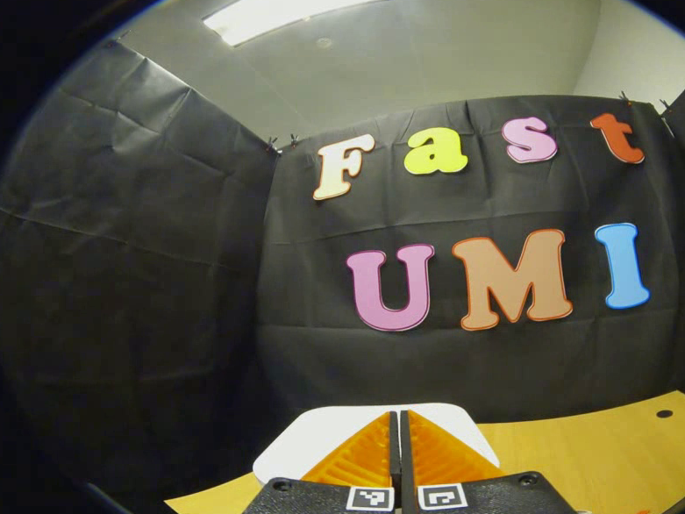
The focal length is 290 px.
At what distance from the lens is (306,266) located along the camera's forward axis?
3.484 ft

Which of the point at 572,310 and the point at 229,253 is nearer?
the point at 572,310

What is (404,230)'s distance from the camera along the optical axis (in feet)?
2.871

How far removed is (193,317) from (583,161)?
136.4 centimetres

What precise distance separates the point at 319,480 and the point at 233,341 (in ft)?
3.271

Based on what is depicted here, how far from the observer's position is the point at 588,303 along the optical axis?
53.9 centimetres

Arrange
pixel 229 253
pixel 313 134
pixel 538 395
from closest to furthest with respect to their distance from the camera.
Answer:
pixel 538 395 < pixel 229 253 < pixel 313 134

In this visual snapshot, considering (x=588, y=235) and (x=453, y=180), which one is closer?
(x=588, y=235)

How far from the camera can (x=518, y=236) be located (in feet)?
2.238

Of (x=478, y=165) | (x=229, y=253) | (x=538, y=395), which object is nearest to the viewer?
(x=538, y=395)

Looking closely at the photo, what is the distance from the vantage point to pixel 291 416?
99.8cm

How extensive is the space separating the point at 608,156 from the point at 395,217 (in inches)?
31.37

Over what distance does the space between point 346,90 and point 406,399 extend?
2.068 m

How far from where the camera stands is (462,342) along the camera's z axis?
723mm

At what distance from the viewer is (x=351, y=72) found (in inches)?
59.93

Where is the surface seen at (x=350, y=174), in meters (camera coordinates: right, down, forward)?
(0.021, -0.359, 1.029)

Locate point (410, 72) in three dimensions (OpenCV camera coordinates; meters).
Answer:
(0.367, -1.435, 1.448)

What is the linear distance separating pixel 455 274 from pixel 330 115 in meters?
1.703

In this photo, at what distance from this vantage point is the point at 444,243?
800 millimetres

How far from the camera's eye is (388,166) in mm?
955

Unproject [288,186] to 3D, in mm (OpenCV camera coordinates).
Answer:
(-246, -354, 1187)

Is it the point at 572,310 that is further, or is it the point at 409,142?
the point at 409,142

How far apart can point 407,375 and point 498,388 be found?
0.966 feet
